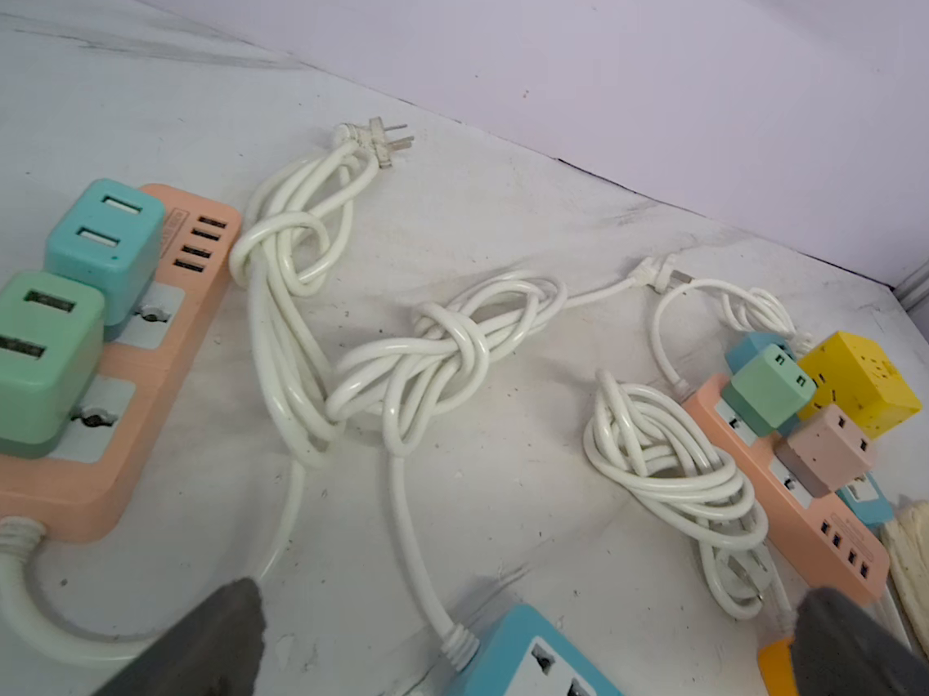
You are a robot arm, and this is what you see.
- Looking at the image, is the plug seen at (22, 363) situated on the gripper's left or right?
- I'd say left.
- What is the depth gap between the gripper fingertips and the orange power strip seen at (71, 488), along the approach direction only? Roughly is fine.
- Roughly 8 cm ahead of the tips.
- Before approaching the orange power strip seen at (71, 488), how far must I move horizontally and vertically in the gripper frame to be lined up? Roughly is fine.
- It's 16 cm to the left and 5 cm down.
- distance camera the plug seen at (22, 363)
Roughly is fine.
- Looks like 16 cm.
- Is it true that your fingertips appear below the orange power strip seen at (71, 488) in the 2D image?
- Yes.
